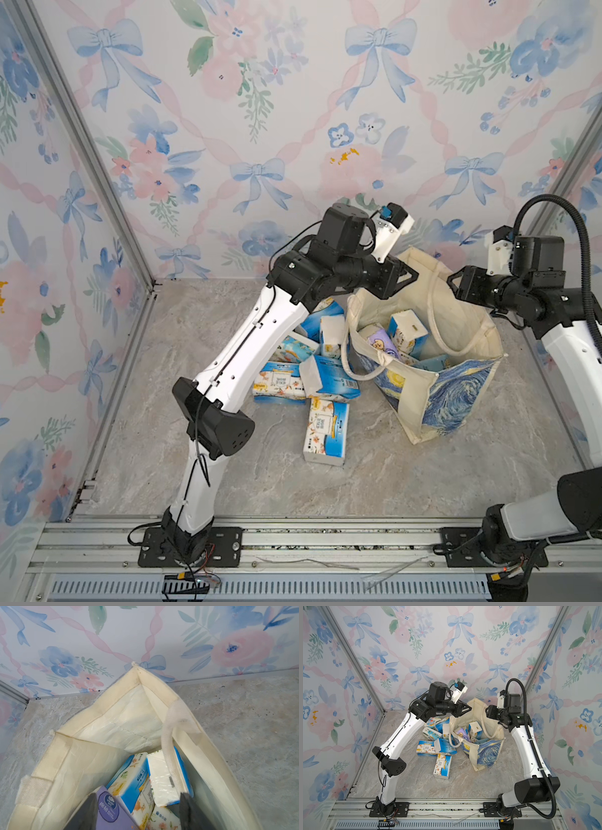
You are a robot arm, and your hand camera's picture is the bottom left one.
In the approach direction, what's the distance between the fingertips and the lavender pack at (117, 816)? 9.9 cm
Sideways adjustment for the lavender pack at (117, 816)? Left 4.4 cm
